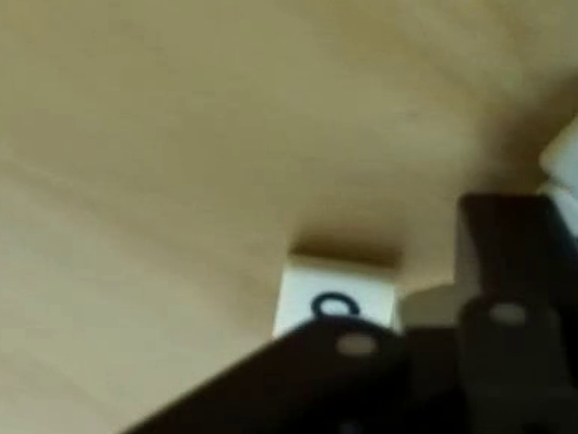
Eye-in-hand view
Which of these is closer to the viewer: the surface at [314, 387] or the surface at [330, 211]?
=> the surface at [314, 387]
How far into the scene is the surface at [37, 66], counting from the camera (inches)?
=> 6.5 in
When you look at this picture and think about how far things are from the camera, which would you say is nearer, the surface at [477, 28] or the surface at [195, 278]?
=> the surface at [477, 28]
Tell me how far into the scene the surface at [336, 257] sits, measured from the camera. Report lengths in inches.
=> 7.1 in
